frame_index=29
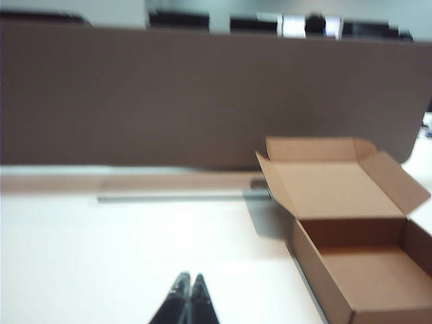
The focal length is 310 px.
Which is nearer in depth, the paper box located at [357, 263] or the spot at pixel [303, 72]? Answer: The paper box located at [357, 263] sits closer.
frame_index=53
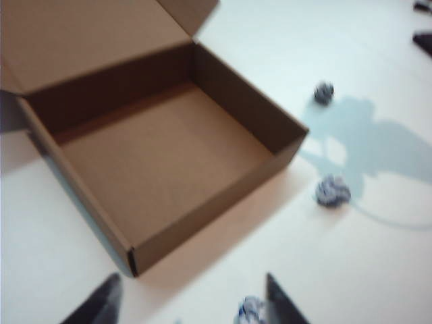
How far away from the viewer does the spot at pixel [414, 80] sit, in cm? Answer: It's roughly 50.5 cm from the lens.
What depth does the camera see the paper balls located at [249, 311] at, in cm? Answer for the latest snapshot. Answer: The camera is 25.2 cm from the paper balls located at [249, 311].
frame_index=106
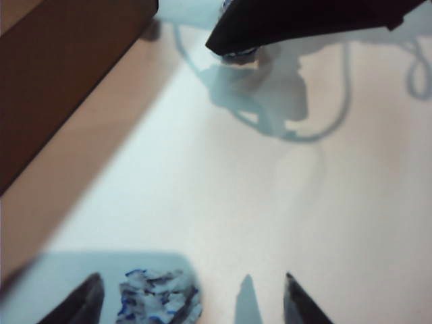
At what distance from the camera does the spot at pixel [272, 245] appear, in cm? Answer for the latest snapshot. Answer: Close to 15.1 cm.
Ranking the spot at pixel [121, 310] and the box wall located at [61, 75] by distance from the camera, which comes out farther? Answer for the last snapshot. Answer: I think the box wall located at [61, 75].
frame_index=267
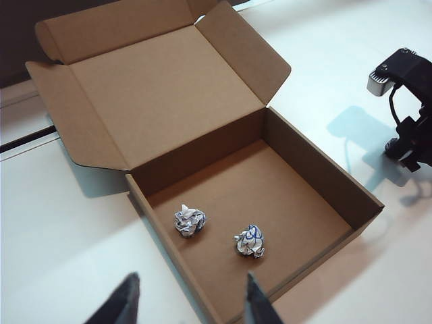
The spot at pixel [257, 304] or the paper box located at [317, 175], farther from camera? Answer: The paper box located at [317, 175], I'd say.
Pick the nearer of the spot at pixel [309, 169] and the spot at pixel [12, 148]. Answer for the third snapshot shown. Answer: I'd say the spot at pixel [12, 148].
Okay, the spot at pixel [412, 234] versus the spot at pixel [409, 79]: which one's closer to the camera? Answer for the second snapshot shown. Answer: The spot at pixel [412, 234] is closer.
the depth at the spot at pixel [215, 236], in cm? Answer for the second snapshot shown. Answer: Somewhere near 28.8 cm.
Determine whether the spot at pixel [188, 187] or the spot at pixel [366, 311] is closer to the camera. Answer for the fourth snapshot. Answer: The nearer one is the spot at pixel [366, 311].
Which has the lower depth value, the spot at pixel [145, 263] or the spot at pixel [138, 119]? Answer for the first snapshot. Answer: The spot at pixel [145, 263] is the nearer one.
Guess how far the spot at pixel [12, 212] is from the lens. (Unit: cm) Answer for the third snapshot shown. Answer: Around 14.1 cm.
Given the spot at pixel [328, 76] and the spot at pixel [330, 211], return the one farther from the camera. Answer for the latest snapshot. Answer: It's the spot at pixel [328, 76].
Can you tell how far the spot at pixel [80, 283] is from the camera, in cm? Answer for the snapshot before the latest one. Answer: About 13.3 cm.
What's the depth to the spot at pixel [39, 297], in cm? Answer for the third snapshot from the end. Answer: 23.5 cm or so.
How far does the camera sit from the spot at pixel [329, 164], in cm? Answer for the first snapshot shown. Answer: Roughly 66.5 cm.
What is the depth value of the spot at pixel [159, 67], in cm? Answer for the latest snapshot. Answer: It's roughly 41.5 cm from the lens.
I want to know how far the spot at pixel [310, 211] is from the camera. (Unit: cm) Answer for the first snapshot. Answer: The camera is 52.2 cm from the spot at pixel [310, 211].
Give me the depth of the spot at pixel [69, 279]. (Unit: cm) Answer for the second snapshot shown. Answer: Looks like 24.7 cm.
